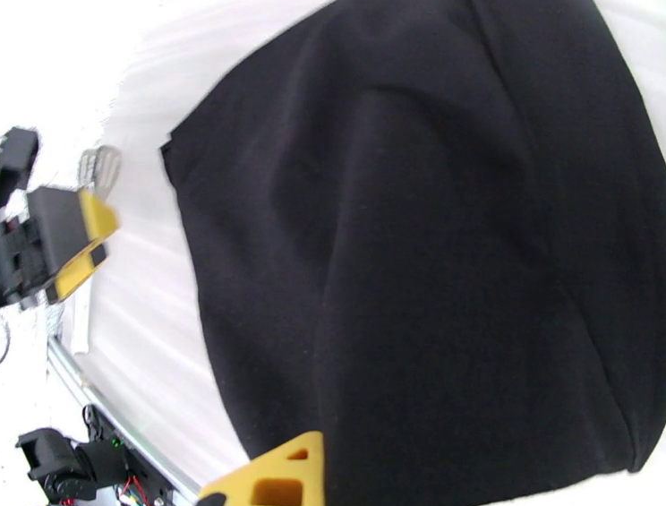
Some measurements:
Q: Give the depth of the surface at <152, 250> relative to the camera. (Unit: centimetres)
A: It's 37.3 cm away.
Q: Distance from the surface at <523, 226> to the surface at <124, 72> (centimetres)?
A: They're about 60.7 cm apart.
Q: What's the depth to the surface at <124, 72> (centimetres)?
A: About 48.9 cm from the camera.
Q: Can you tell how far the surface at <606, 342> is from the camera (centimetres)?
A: The depth is 16.5 cm.
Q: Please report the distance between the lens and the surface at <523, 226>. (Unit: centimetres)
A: That's 19.5 cm.
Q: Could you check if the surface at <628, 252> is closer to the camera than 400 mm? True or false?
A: true
